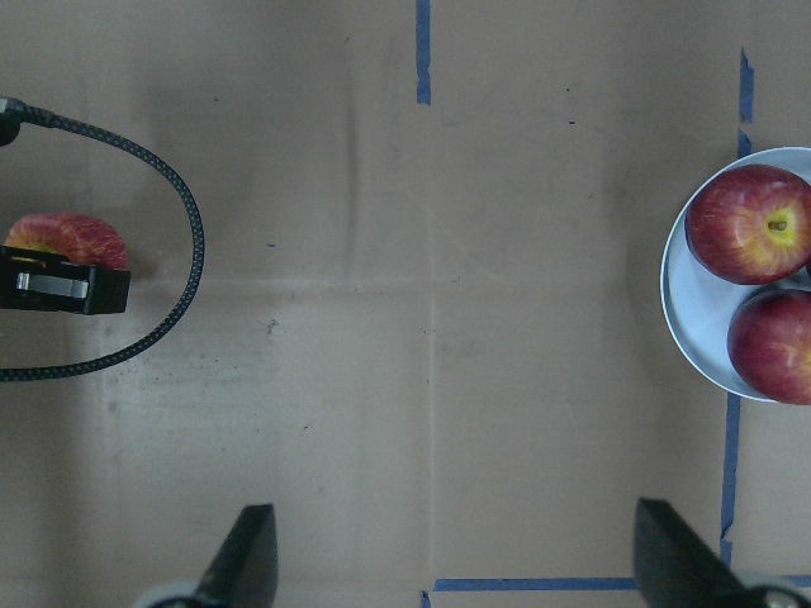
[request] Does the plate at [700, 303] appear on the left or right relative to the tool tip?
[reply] Right
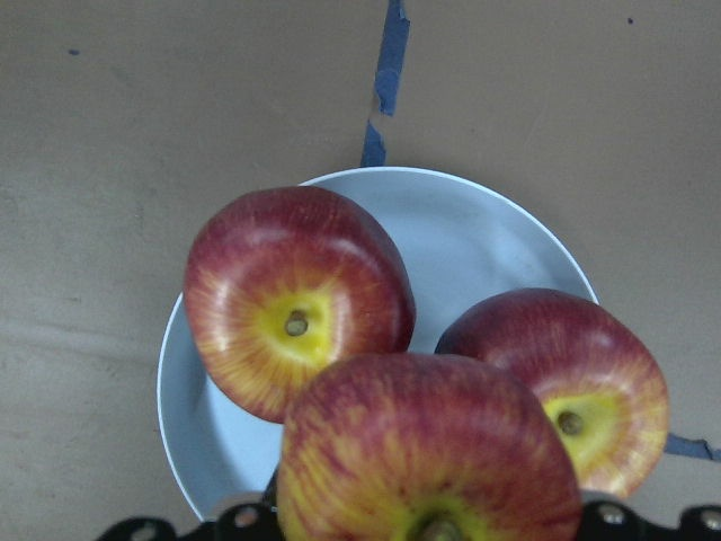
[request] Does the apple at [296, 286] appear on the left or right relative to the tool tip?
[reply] Left
